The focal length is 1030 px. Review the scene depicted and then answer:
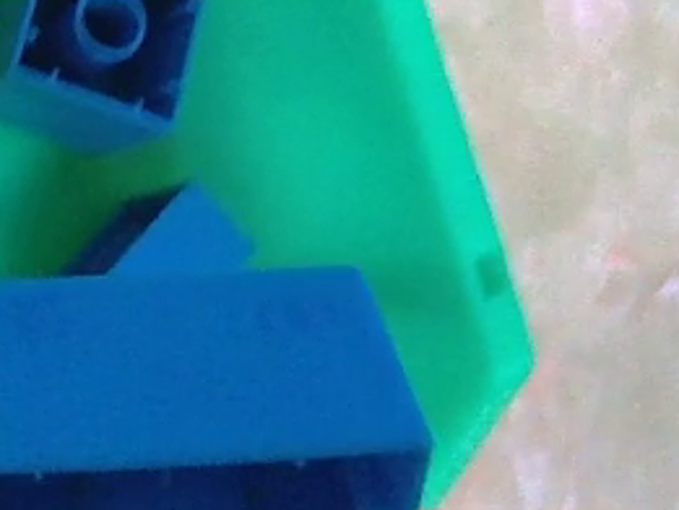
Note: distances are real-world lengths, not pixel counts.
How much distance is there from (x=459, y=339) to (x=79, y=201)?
0.085 meters

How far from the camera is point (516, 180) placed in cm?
28.2

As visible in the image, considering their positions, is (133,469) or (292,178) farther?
(292,178)

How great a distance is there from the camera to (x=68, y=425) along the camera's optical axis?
0.062m

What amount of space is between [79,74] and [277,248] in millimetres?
54

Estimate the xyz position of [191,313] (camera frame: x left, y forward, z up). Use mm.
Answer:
(11, 72, -4)

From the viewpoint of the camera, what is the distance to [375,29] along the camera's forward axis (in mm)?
164

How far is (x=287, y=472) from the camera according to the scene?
0.231 feet

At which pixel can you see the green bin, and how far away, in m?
[394,45], 0.162 m

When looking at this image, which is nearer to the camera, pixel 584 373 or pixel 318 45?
pixel 318 45

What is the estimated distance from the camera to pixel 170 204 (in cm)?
18.7

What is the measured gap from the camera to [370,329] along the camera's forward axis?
0.073 m

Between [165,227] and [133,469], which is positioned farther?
[165,227]

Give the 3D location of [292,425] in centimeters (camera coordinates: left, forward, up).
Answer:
(0.3, 6.5, -1.0)

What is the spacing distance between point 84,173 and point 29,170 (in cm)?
1.2

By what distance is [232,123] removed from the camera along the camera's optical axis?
0.204 m

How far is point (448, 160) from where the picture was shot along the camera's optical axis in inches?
6.57

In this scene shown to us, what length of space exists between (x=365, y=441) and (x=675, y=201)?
26.8cm
